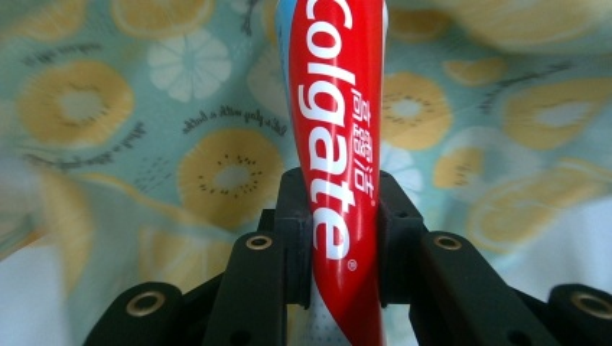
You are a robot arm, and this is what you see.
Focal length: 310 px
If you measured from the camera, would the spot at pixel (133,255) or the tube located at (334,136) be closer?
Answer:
the tube located at (334,136)
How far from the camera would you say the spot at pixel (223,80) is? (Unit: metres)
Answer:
approximately 0.157 m
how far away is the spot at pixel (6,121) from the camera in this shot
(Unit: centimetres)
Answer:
approximately 13.7 cm
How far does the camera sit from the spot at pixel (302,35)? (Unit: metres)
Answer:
approximately 0.074 m
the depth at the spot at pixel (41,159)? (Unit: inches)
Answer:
approximately 5.4 in
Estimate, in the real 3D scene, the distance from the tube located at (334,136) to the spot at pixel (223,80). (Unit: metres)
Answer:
approximately 0.102 m
